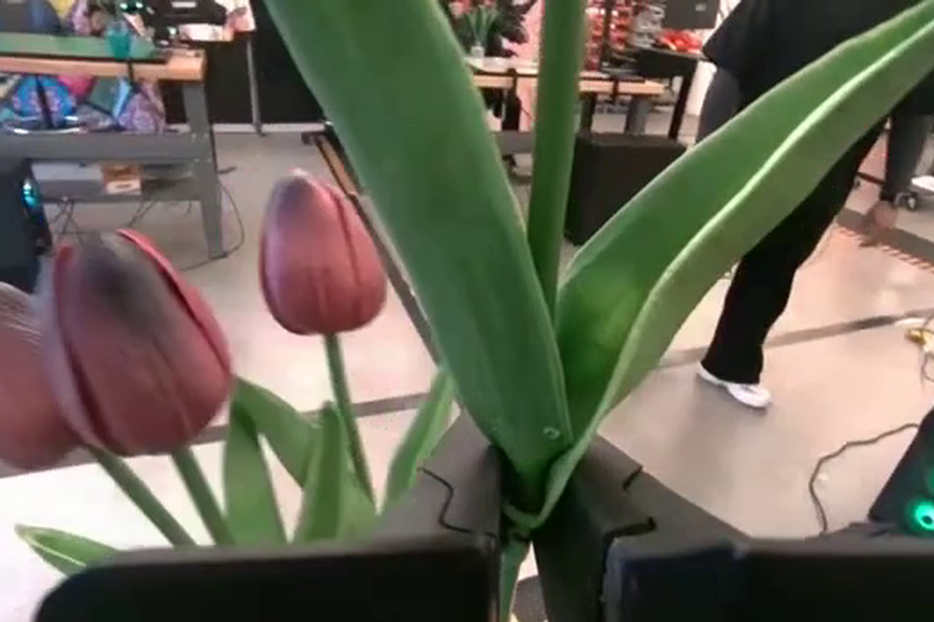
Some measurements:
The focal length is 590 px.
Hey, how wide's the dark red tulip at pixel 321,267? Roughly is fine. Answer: about 3 centimetres
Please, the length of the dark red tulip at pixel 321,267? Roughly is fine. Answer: about 5 centimetres
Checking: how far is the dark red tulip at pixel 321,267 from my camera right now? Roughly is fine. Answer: about 16 centimetres
